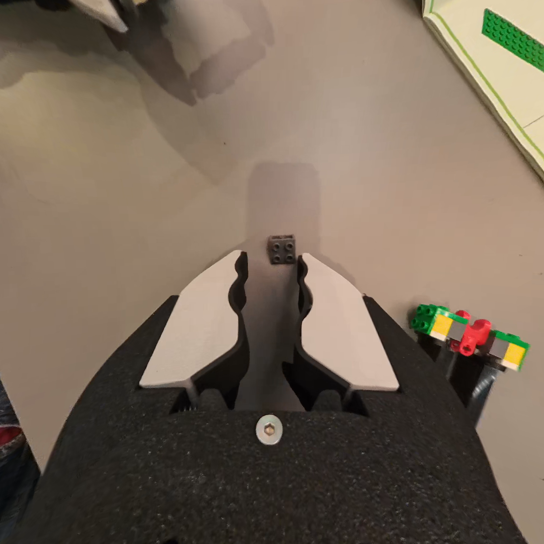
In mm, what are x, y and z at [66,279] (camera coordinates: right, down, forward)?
(-135, 5, 150)

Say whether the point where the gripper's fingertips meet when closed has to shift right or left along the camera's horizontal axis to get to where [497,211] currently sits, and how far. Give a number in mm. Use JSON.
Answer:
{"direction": "right", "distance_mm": 146}

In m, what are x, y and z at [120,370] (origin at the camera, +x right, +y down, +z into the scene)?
(-0.043, 0.028, 0.065)

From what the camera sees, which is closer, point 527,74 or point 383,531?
point 383,531

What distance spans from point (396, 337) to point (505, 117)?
0.599 ft

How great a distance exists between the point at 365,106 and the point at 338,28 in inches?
2.37

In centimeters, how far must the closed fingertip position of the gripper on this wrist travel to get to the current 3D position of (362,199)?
7.1

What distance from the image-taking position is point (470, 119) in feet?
0.501

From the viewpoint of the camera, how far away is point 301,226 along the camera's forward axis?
0.150 m

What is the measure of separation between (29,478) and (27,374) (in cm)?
14.9

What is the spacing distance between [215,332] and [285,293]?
0.076m

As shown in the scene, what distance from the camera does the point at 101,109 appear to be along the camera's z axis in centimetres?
15.8

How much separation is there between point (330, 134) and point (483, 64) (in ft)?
0.367

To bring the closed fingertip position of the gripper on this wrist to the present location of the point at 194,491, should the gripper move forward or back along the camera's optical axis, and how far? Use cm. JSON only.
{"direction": "back", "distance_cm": 10.2}

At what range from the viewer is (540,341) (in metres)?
0.141

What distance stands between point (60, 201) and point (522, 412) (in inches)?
12.70

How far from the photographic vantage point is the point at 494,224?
0.483 feet

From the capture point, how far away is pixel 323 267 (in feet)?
0.366

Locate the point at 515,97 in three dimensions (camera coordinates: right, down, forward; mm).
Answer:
(161, -115, 151)

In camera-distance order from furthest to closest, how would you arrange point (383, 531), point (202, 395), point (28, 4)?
point (28, 4) > point (202, 395) > point (383, 531)

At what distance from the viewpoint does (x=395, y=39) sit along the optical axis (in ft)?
0.518

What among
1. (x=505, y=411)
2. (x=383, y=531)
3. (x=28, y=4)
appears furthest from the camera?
(x=28, y=4)

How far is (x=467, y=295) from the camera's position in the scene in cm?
14.4

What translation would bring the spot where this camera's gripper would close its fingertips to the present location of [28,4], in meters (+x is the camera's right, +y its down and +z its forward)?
(-0.176, -0.183, 0.021)

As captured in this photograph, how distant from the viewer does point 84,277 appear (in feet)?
0.493

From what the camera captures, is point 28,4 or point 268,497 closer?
point 268,497

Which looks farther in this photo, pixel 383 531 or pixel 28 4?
pixel 28 4
